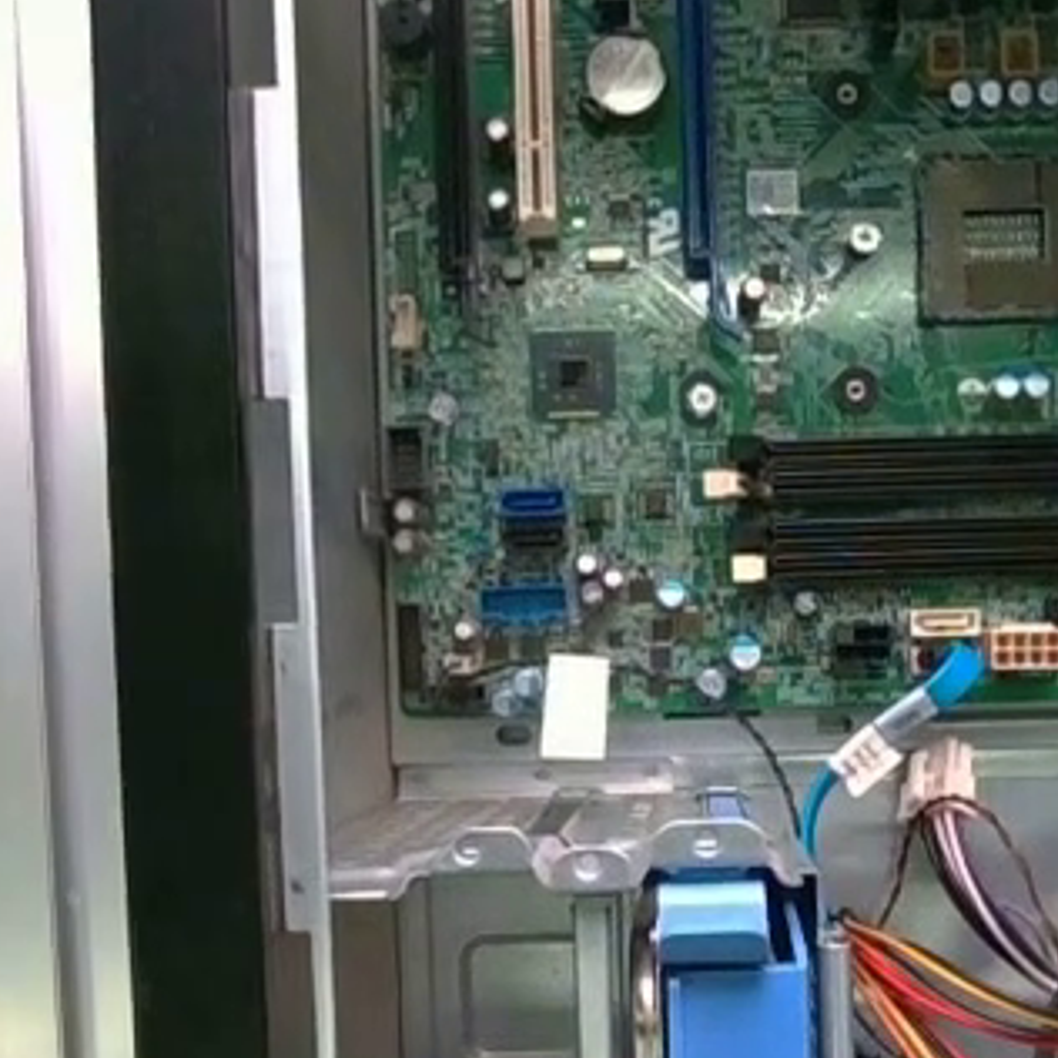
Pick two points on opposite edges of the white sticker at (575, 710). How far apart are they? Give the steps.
Real size ≈ 2.4 cm
Edges: (575, 654), (575, 761)
Apparent size = 761 - 654 = 107 px
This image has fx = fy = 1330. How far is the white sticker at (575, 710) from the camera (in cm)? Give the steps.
Distance = focal length · real size / apparent size = 1330 · 2.4 / 107 = 29.8 cm
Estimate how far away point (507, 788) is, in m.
0.355
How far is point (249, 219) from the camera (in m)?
0.186
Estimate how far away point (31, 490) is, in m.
0.358
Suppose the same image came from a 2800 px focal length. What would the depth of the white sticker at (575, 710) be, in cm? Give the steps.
Distance = focal length · real size / apparent size = 2800 · 2.4 / 107 = 62.8 cm
